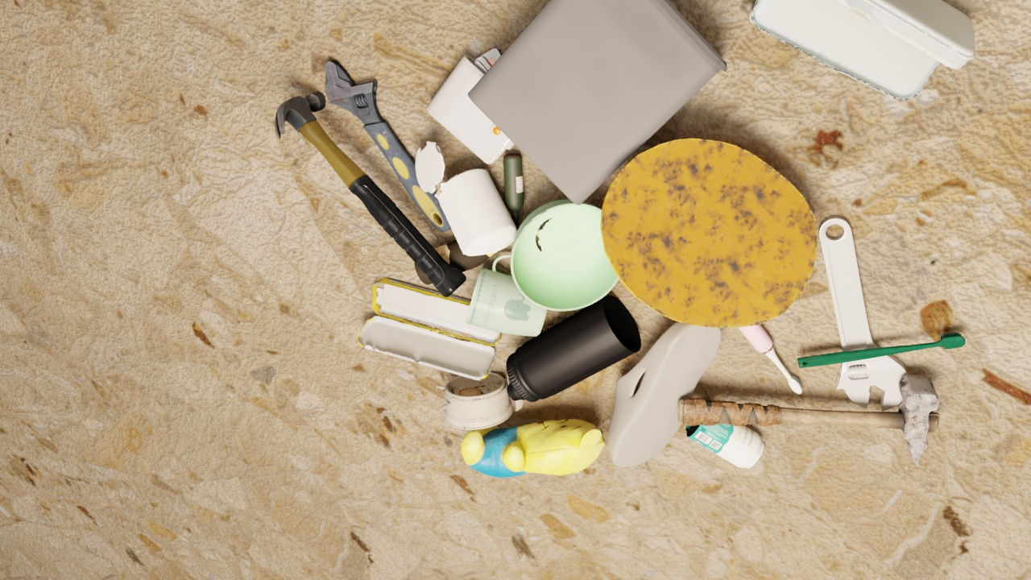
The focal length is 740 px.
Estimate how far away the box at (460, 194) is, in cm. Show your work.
Opposite edges: (429, 141), (499, 251)
Physical span across the line of sight ≈ 17.1 cm
Span in the image = √((499 - 429)² + (251 - 141)²) = 130 px
Depth = focal length · physical span / span in the image = 740 · 17.1 / 130 = 97.3 cm
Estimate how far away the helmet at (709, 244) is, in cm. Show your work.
Opposite edges: (601, 232), (817, 232)
Physical span across the line of sight ≈ 25.8 cm
Span in the image = 817 - 601 = 216 px
Depth = focal length · physical span / span in the image = 740 · 25.8 / 216 = 88.4 cm
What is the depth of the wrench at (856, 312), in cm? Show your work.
Opposite edges: (840, 216), (863, 406)
Physical span across the line of sight ≈ 24.1 cm
Span in the image = √((863 - 840)² + (406 - 216)²) = 191 px
Depth = focal length · physical span / span in the image = 740 · 24.1 / 191 = 93.4 cm
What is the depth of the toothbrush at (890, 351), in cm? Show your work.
Opposite edges: (797, 360), (964, 338)
Physical span across the line of sight ≈ 21.1 cm
Span in the image = √((964 - 797)² + (360 - 338)²) = 168 px
Depth = focal length · physical span / span in the image = 740 · 21.1 / 168 = 92.9 cm
